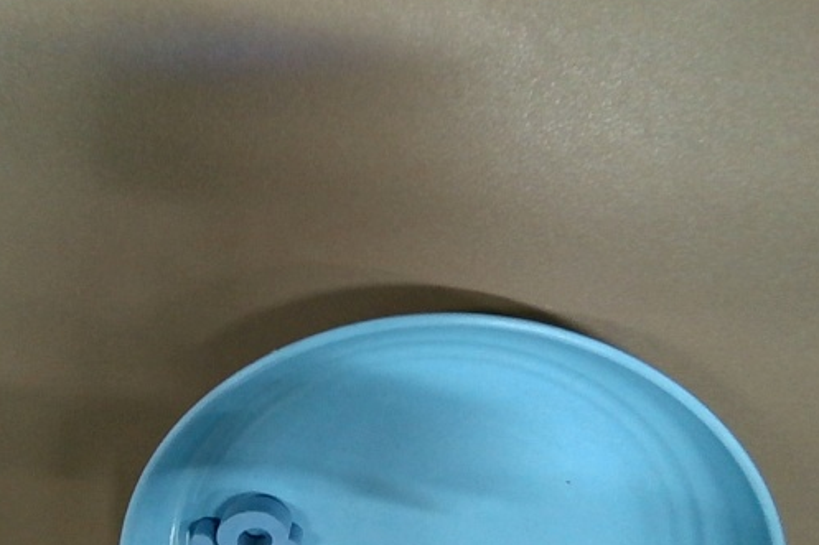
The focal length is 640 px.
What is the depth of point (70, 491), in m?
0.217
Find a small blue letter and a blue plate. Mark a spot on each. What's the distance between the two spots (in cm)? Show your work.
Small blue letter: at (251, 537), depth ~ 21.0 cm
Blue plate: at (491, 509), depth ~ 20.2 cm
Gap in the image plane ~ 7.8 cm
Depth gap = 21.0 - 20.2 = 0.8 cm
Straight-line distance = sqrt(gap in the image plane**2 + depth gap**2) = sqrt(7.8**2 + 0.8**2) = 7.8 cm
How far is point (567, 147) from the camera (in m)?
0.165
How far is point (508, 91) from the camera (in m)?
0.161
